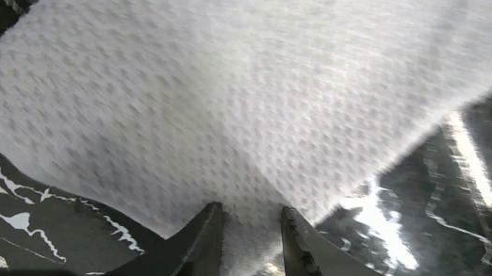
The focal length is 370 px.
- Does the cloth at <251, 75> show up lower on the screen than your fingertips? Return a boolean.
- False
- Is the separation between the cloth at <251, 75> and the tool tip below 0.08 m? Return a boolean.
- True
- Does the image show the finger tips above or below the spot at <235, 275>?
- Above
